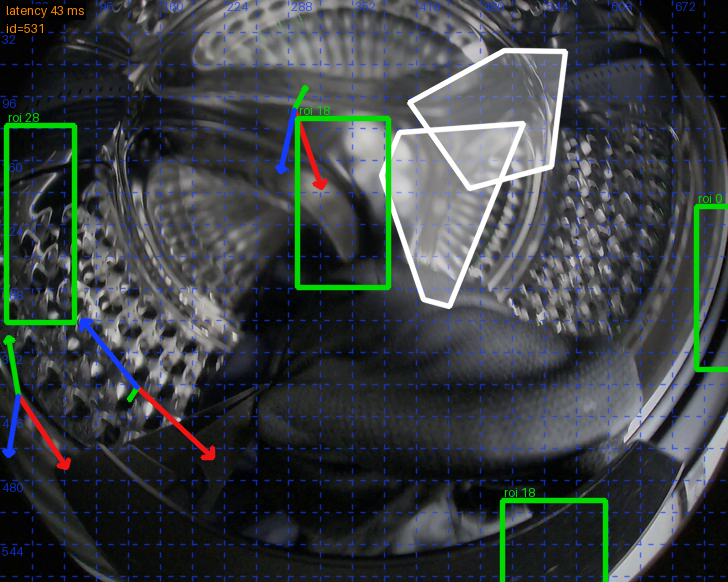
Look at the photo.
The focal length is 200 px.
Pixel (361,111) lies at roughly 108 mm from the camera.
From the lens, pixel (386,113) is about 110 mm away.
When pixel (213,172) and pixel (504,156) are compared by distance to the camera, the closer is pixel (213,172).
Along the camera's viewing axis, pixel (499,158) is 151 mm out.
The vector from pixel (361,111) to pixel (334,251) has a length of 111 mm.
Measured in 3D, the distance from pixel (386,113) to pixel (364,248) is 107 mm.
